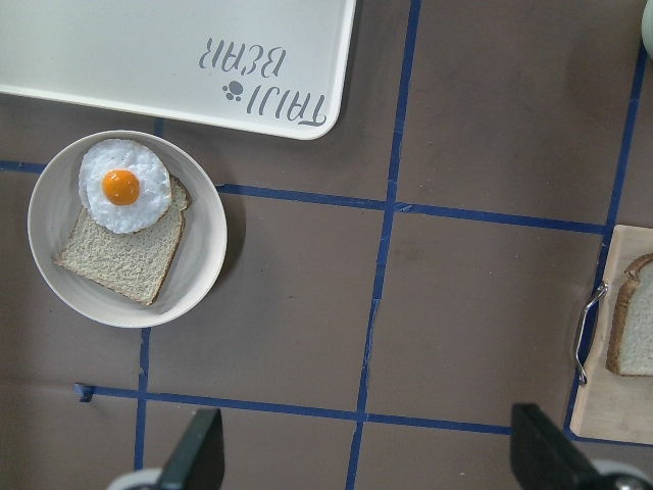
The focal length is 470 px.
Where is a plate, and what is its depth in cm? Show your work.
Location: (55, 206)
Edge pixels: (28, 229), (225, 229)
Apparent size = 225 − 28 = 197 px
Physical size ≈ 19.8 cm
Depth = focal length × physical size / apparent size = 470 × 19.8 / 197 = 47.2 cm
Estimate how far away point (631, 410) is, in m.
0.525
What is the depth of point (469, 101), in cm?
48.4
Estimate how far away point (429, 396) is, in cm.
53.2
